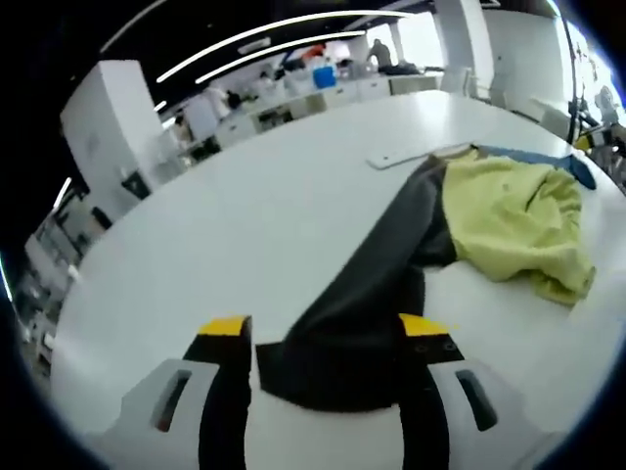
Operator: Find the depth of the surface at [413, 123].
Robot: 46.0 centimetres
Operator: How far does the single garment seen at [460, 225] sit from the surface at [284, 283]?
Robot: 20.5 centimetres
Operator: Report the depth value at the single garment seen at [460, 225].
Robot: 19.4 centimetres
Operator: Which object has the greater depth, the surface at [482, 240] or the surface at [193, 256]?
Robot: The surface at [193, 256]
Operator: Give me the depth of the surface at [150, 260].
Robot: 33.5 centimetres
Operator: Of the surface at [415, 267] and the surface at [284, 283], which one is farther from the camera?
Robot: The surface at [284, 283]
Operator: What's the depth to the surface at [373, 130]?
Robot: 47.3 centimetres
